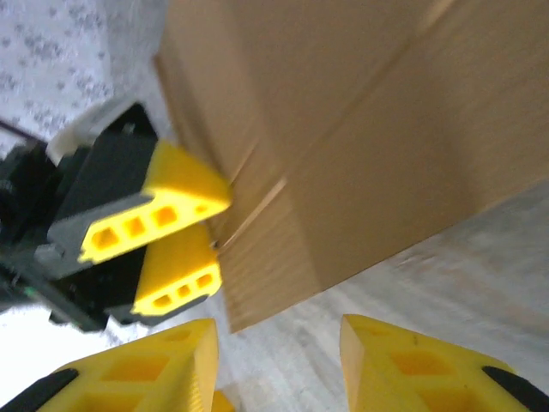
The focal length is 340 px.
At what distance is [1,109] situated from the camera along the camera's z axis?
19.98 inches

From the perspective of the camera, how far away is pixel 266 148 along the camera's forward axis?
5.09 inches

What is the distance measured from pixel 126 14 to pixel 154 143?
0.40 meters

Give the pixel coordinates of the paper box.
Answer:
[378,128]

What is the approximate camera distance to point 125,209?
0.414 ft

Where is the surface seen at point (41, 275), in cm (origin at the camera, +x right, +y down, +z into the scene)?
(-9.3, 2.7, 13.1)

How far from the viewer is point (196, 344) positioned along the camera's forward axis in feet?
0.24

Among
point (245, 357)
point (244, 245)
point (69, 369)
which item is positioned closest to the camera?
point (69, 369)

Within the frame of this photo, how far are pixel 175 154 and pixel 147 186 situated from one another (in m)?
0.03

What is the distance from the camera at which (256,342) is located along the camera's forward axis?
229 mm

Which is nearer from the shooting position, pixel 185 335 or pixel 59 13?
pixel 185 335

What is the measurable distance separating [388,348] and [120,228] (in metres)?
0.11

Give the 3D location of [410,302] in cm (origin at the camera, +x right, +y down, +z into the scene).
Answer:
(5.0, 3.6, 12.5)

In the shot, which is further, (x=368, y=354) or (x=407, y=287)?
(x=407, y=287)

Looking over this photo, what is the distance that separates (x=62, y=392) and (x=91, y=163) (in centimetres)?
10.5

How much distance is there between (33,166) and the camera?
144 mm

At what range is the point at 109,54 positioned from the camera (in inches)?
22.05

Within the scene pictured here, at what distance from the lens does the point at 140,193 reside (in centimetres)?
12.5
